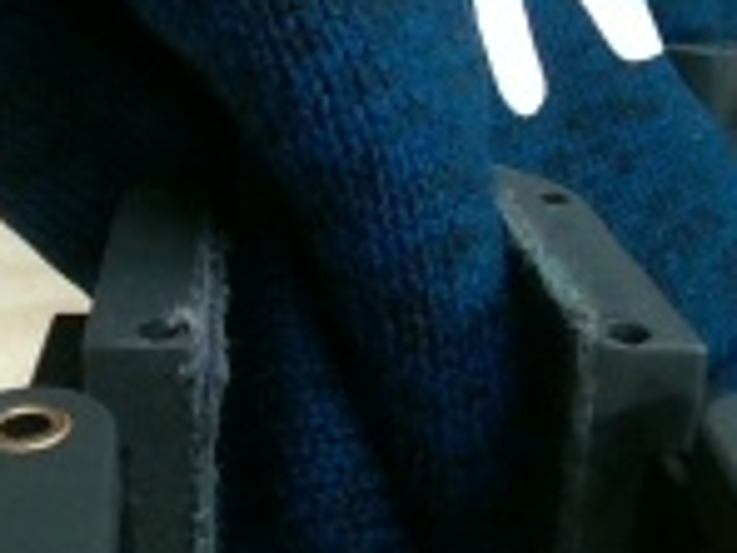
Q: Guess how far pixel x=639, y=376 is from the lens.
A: 0.078 m or so.
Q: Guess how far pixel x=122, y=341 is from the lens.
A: 0.075 m or so.
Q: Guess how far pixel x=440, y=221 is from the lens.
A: 0.086 m or so.
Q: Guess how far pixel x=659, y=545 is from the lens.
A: 0.080 m or so.
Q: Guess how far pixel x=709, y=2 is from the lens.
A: 0.233 m or so.
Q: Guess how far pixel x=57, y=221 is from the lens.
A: 0.110 m or so.
